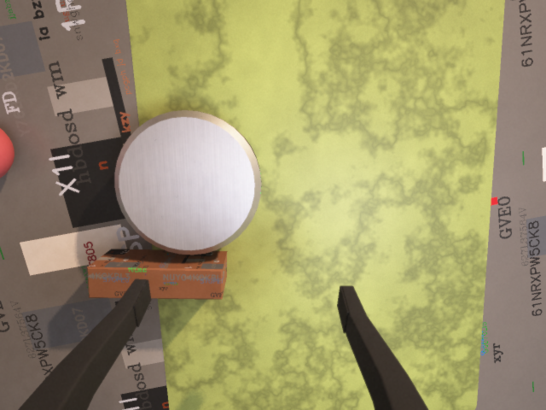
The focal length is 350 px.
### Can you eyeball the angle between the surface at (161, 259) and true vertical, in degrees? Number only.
0

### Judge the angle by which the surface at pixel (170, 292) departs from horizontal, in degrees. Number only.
0

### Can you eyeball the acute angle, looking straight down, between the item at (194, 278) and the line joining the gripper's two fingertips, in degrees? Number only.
0

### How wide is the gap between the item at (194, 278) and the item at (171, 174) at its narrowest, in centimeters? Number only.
0.7

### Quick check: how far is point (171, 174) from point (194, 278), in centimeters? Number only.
6.2

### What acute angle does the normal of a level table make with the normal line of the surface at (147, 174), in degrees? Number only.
0

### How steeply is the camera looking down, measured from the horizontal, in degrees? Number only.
79

